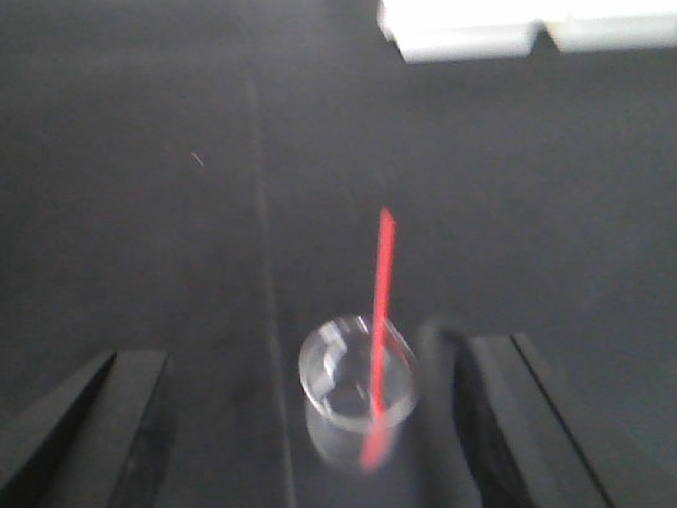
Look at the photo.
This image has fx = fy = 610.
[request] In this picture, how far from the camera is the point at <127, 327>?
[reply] 15.7 inches.
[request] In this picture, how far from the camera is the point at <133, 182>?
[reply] 19.0 inches.
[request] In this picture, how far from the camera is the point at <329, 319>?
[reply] 16.1 inches.
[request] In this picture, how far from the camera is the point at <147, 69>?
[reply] 22.9 inches.
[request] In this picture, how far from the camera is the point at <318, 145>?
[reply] 20.5 inches.
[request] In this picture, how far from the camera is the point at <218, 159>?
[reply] 19.8 inches.
